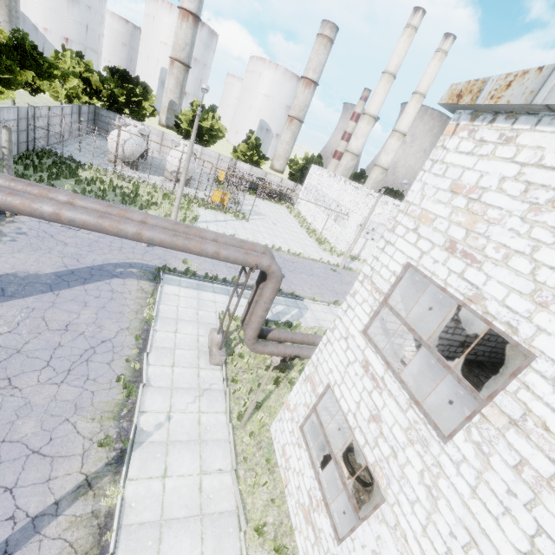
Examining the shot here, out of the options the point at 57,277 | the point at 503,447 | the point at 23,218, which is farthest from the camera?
the point at 23,218

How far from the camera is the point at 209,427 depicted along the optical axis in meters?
9.54

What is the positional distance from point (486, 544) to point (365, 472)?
586 cm

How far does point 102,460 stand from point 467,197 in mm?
10889

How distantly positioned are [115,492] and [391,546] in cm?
649

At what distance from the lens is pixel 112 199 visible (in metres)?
22.6

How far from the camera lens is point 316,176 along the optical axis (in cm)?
4488

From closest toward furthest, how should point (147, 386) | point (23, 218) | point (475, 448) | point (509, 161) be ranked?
point (475, 448) < point (509, 161) < point (147, 386) < point (23, 218)

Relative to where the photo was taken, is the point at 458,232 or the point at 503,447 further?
the point at 458,232

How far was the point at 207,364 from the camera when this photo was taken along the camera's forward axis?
38.9 ft

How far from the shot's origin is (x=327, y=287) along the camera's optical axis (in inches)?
953

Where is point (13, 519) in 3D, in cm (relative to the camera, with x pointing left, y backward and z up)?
(580, -609, -530)

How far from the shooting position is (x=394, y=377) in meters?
5.92

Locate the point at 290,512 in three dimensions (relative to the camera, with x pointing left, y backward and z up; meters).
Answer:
(-0.37, -8.22, -6.97)

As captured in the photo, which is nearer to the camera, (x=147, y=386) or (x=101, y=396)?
(x=101, y=396)

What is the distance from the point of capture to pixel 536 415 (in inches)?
148

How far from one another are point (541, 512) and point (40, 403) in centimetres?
1140

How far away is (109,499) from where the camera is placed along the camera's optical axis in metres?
6.80

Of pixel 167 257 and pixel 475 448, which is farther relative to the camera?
pixel 167 257

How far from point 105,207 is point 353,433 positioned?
961 centimetres

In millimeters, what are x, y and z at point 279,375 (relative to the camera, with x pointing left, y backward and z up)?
(-101, -12891, -4572)

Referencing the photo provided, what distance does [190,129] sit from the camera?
45.7m

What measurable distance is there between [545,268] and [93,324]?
13.7 meters
